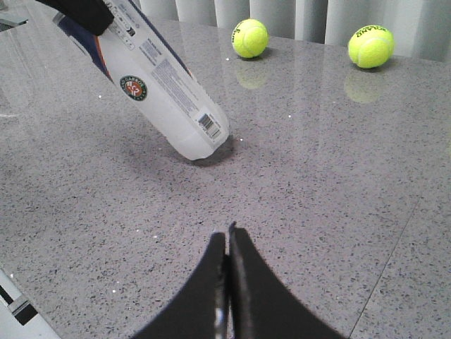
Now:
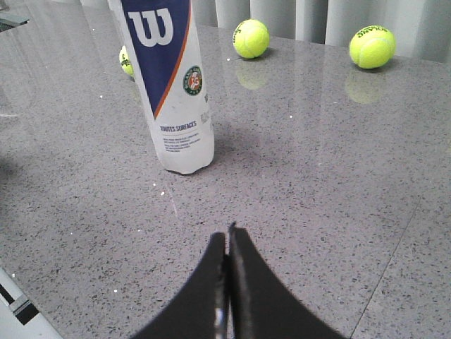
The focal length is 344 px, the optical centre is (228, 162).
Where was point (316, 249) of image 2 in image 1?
[315, 249]
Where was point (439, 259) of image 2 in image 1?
[438, 259]
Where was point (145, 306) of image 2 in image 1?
[143, 306]
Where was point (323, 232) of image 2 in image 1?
[321, 231]
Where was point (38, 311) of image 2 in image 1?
[37, 311]
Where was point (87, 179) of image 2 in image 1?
[85, 179]
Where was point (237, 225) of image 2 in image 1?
[236, 225]
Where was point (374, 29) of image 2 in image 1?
[373, 28]
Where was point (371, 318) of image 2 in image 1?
[370, 318]
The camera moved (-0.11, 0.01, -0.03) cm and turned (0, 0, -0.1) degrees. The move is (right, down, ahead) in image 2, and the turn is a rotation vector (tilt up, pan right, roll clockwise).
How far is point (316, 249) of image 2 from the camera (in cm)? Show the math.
Same point in image 1: (315, 249)
Lens distortion: small
Without the rotation = (315, 249) rotated by (0, 0, 0.1) degrees = (315, 249)
Parallax in x = 315 - 316 = -1 px, too small to triangulate
Estimated depth: about 29.6 cm
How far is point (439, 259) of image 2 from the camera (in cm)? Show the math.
Same point in image 1: (438, 259)
Lens distortion: small
Without the rotation = (438, 259) rotated by (0, 0, 0.1) degrees = (438, 259)
Parallax in x = 438 - 439 = -1 px, too small to triangulate
Estimated depth: about 27.4 cm
